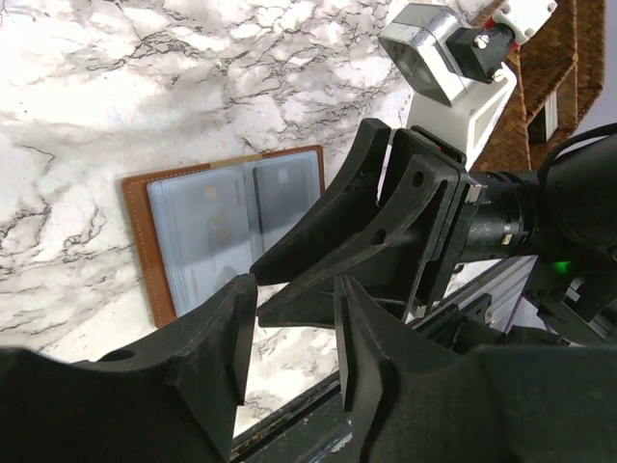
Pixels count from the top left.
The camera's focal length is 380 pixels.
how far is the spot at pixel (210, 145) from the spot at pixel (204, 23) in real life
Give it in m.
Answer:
approx. 0.076 meters
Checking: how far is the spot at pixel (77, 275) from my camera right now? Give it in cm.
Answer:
approx. 22.0 centimeters
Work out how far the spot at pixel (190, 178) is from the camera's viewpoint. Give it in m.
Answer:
approx. 0.240 meters
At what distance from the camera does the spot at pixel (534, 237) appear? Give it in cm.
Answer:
approx. 22.2 centimeters
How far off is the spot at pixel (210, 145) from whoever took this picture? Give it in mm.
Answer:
approx. 257 millimeters
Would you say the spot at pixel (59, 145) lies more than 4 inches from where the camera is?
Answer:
yes
